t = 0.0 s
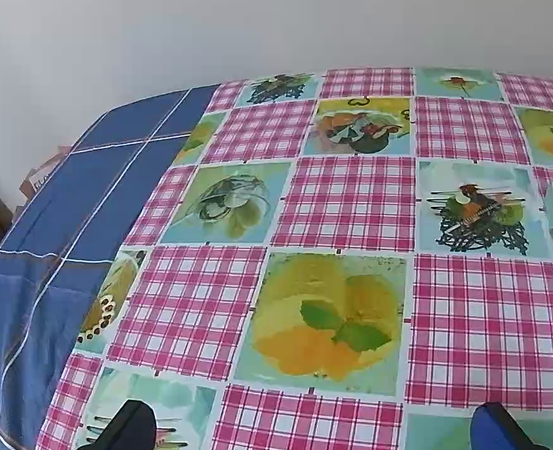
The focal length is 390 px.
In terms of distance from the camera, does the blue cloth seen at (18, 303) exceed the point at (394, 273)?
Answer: Yes
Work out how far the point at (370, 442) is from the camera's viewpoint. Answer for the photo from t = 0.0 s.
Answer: Approx. 198 millimetres
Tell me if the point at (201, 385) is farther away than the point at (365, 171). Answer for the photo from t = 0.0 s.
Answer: No
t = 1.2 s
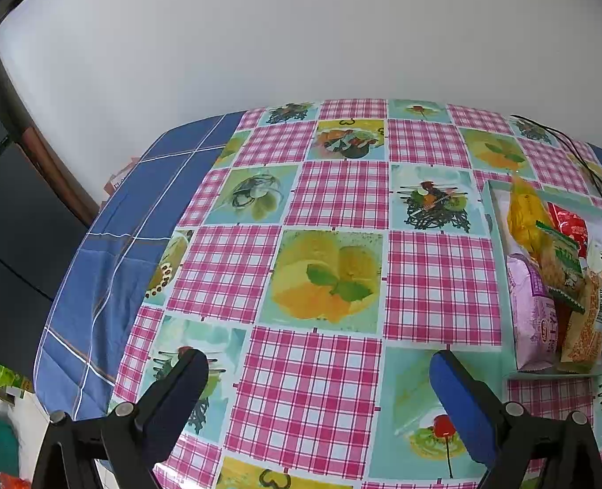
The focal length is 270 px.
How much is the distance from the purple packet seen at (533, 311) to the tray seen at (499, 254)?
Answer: Approx. 78 millimetres
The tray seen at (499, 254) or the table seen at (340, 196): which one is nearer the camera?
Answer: The tray
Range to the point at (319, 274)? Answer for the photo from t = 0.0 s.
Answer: Approx. 299 millimetres
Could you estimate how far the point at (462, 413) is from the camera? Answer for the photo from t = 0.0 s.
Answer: Approx. 196 millimetres
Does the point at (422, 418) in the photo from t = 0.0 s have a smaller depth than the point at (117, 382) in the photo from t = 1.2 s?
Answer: Yes
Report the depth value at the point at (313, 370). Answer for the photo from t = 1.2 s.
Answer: Approx. 214 millimetres
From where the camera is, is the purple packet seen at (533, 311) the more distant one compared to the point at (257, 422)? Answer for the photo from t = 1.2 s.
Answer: No
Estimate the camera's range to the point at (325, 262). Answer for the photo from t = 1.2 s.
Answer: Approx. 280 millimetres
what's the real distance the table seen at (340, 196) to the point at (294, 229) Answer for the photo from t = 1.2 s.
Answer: Approx. 73 millimetres
